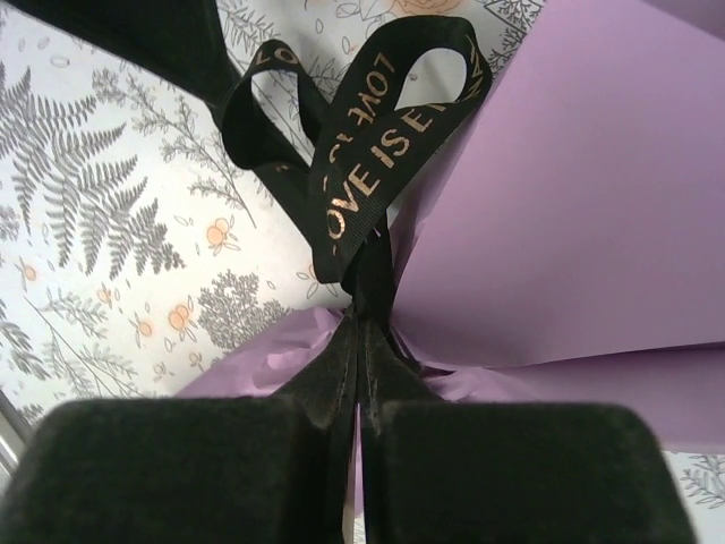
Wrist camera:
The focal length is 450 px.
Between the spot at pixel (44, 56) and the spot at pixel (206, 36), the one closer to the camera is the spot at pixel (206, 36).
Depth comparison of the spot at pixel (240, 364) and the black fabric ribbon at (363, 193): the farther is the spot at pixel (240, 364).
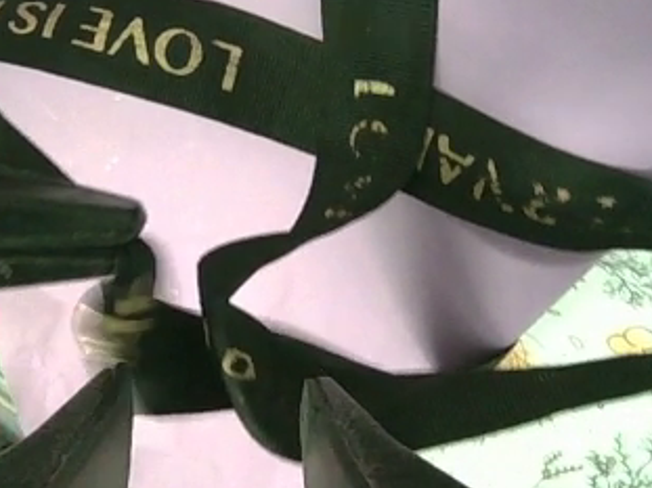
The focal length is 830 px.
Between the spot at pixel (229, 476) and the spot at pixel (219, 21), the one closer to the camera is the spot at pixel (219, 21).
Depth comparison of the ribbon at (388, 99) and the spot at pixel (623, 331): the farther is the spot at pixel (623, 331).
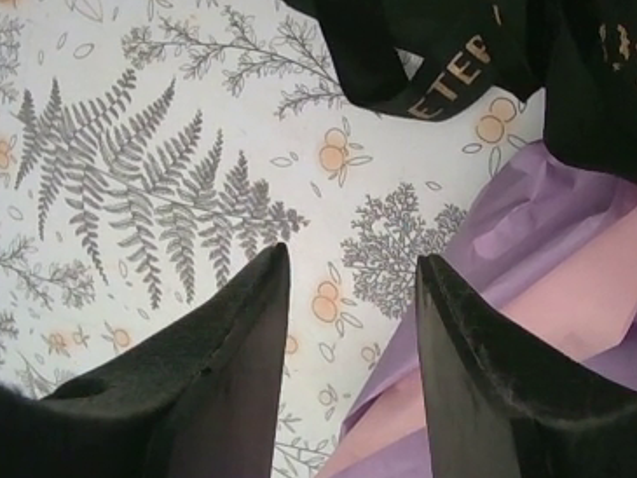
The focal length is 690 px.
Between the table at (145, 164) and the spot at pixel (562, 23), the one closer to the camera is the spot at pixel (562, 23).
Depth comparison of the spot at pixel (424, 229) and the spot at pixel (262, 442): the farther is the spot at pixel (424, 229).
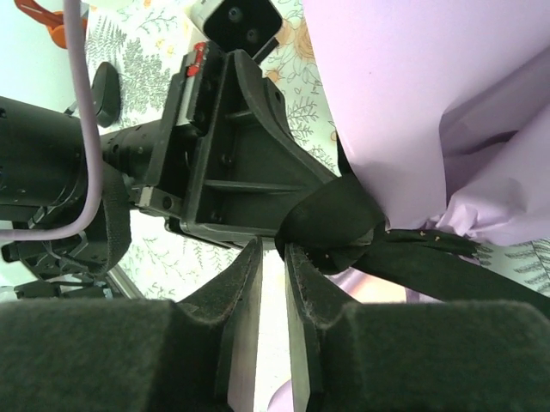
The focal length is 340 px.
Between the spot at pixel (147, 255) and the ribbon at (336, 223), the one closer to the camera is the ribbon at (336, 223).
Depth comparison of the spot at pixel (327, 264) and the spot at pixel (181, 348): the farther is the spot at pixel (327, 264).
